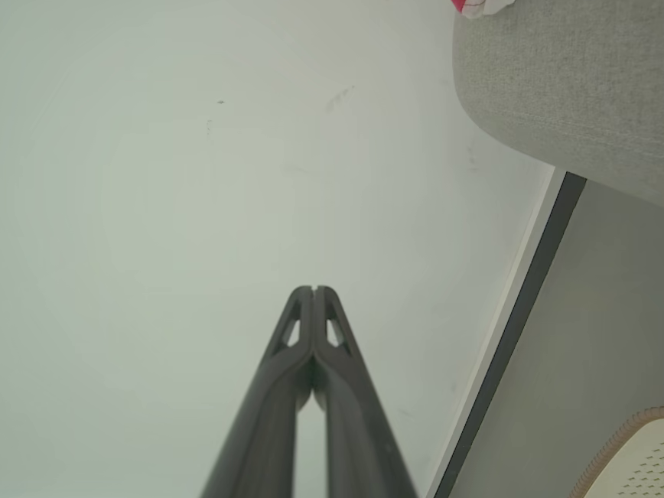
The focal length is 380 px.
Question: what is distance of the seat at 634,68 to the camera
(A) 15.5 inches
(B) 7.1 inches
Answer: B

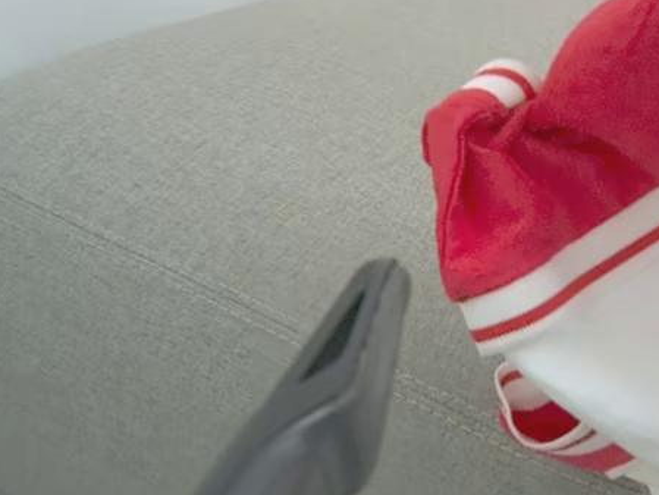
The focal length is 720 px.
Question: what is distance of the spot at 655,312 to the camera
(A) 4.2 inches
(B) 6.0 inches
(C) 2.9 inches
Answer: B

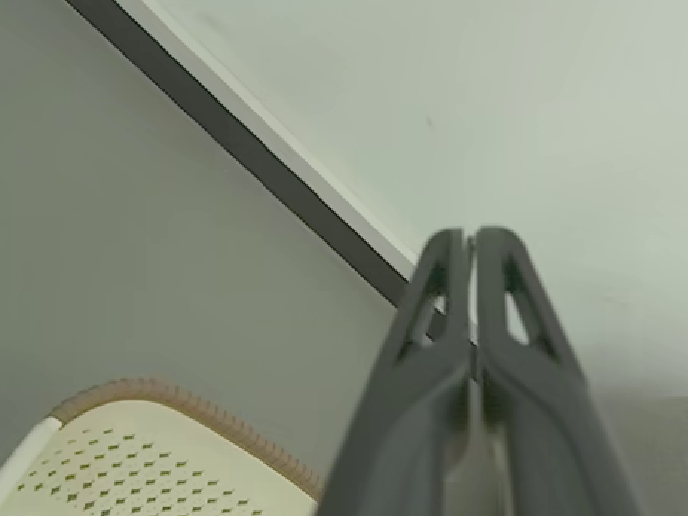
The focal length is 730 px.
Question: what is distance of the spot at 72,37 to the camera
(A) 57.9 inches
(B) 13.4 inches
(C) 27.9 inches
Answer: C

